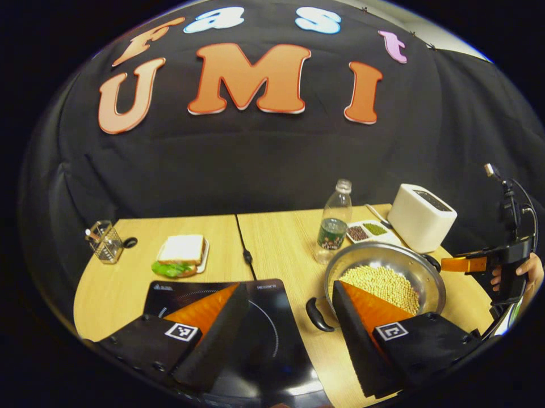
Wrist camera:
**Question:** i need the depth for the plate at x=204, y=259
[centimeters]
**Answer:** 39.1 cm

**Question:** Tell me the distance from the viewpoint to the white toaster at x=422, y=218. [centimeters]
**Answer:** 39.4 cm

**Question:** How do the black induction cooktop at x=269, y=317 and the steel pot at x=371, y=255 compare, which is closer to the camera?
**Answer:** the black induction cooktop

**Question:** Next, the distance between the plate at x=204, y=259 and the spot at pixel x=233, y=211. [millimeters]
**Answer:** 326 mm

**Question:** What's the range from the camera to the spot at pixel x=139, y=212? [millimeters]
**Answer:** 623 mm

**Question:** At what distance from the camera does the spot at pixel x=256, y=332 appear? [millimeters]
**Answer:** 207 mm

